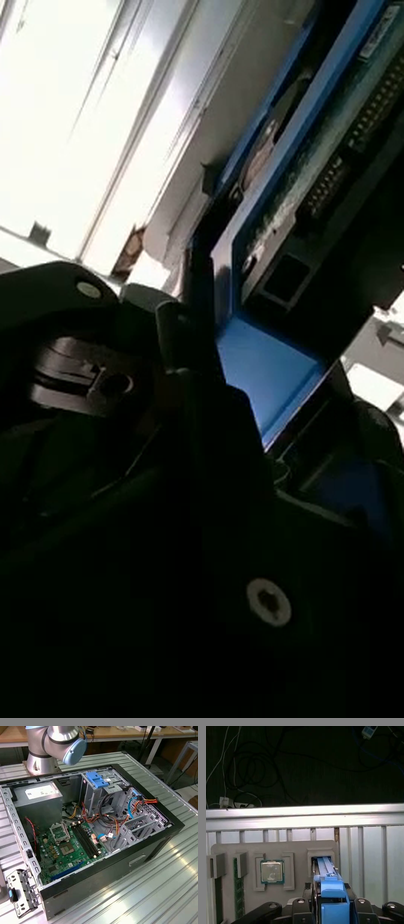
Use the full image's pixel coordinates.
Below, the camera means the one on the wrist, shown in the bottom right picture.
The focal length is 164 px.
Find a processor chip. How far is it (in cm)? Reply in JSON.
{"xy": [272, 871], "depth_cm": 25.2}
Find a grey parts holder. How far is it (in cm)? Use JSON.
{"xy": [228, 850], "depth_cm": 26.3}
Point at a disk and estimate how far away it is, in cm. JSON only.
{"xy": [325, 868], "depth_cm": 17.8}
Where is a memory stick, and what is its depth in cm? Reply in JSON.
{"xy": [238, 887], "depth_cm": 24.7}
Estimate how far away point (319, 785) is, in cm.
110.6
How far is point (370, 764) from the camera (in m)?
1.113
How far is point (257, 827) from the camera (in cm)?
27.2
